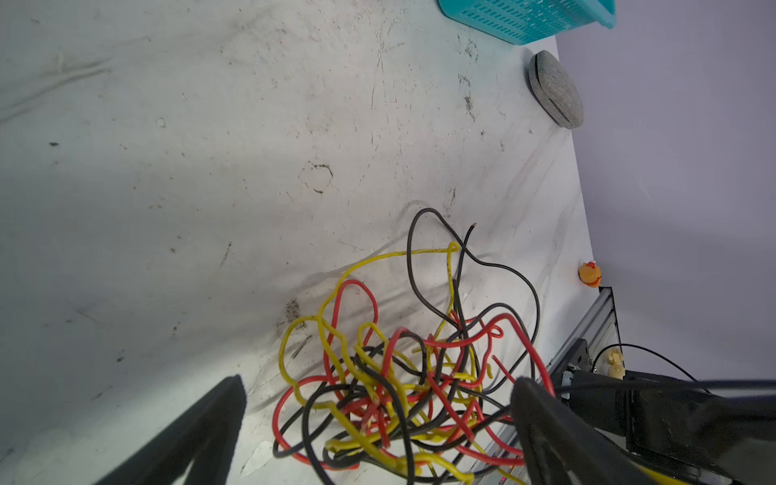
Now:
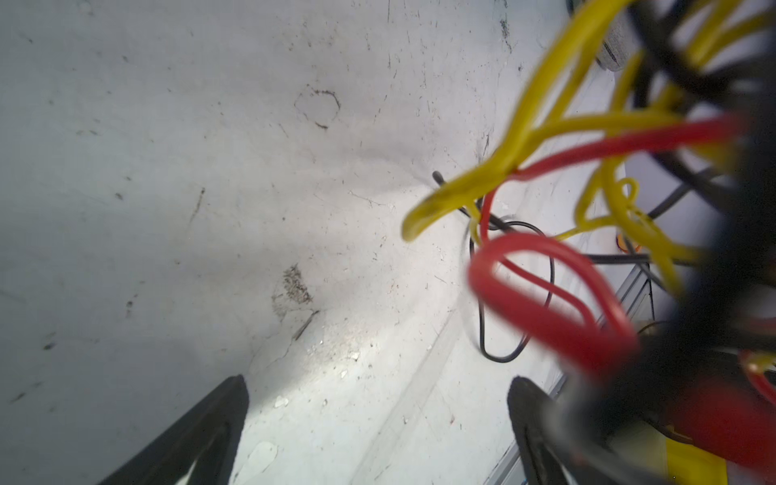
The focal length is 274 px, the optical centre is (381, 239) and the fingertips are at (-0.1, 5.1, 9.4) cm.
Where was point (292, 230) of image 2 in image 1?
[293, 272]
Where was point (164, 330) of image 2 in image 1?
[197, 348]
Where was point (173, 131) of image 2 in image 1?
[211, 202]
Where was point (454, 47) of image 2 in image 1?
[425, 121]
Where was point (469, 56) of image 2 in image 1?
[437, 127]
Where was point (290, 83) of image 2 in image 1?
[296, 161]
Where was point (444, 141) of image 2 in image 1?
[416, 196]
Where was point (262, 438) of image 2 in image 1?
[264, 438]
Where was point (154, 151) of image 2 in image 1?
[198, 217]
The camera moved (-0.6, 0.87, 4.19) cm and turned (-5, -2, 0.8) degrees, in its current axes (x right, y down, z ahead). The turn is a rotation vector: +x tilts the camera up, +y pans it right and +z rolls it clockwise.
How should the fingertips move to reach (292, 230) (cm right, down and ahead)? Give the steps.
Match in image 1: (293, 272)
Lens distortion: small, but non-square pixels can throw off triangulation
Depth ≈ 12.9 cm
Right of the camera = (x − centre x) × depth / focal length = (292 − 381) × 12.9 / 274 = -4.2 cm
Down from the camera = (y − centre y) × depth / focal length = (230 − 239) × 12.9 / 274 = -0.4 cm
Offset = (right, down, depth) − fingertips = (-4.2, -0.4, 12.9) − (-0.1, 5.1, 9.4) = (-4.1, -5.5, 3.5) cm
If I closed now, would that point be between the fingertips? no
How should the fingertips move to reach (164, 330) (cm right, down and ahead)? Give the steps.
Match in image 1: (197, 348)
Lens distortion: small
Corrected for the turn = (197, 348) rotated by (5, 2, -0.8) degrees = (217, 321)
Parallax in x = 217 − 164 = 53 px
Pixels from centre = 217 − 381 = -164 px
Depth = (focal length × move right − pixels from centre × move ahead) / parallax = (274 × (-0.6) − (-164) × 4.19) / 53 = (-164.4 − (-687.16)) / 53 = 522.76 / 53 = 9.9 cm
Right of the camera ≈ -7.8 cm
Down from the camera ≈ 3.1 cm
Offset = (right, down, depth) − fingertips = (-7.8, 3.1, 9.9) − (-0.1, 5.1, 9.4) = (-7.7, -2.0, 0.5) cm
If I closed now, would that point be between the fingertips? no
